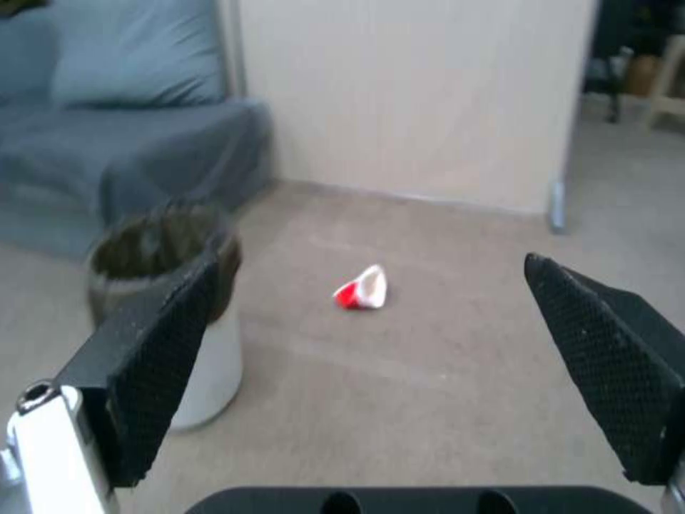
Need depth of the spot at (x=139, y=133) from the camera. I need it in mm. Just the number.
1103
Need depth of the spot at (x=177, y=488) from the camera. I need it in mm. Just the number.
599
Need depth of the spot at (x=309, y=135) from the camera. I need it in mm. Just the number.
1596
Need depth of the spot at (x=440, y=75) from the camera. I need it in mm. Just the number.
1322
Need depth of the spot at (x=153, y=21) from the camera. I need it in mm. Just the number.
1429
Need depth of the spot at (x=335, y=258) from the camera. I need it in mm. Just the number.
1150
